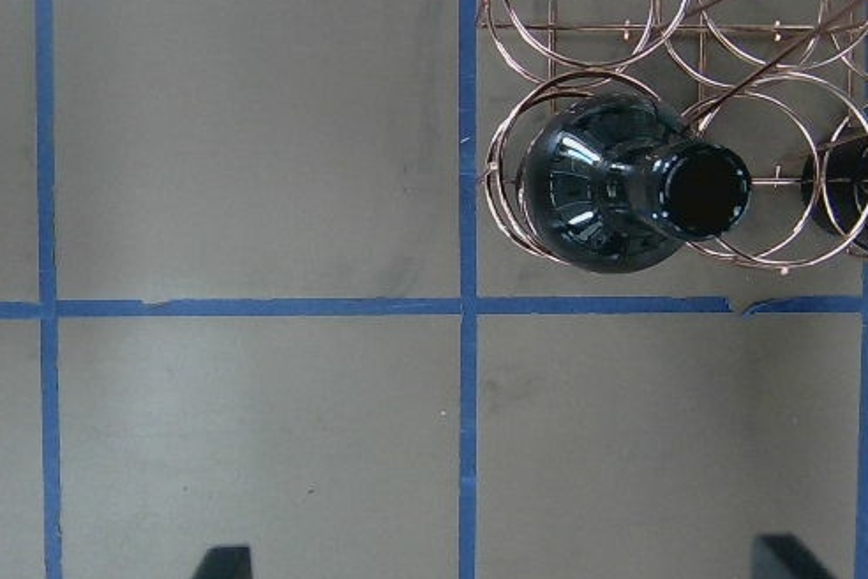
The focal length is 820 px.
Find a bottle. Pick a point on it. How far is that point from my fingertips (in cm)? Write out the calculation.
Where the fingertips would meet: pixel (497, 557), depth ≈ 16.0 cm
Bottle: pixel (618, 186), depth ≈ 27.6 cm
Ahead = object depth - fingertip depth = 27.6 - 16.0 = 11.6 cm
Right of the fingertips ≈ 4.9 cm
Down from the fingertips ≈ -8.2 cm
Distance = √(ahead² + right² + down²) = √(11.6² + 4.9² + (-8.2)²) = 15.0 cm
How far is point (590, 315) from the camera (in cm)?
48.0
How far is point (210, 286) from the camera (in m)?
0.48
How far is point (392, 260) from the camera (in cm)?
47.7
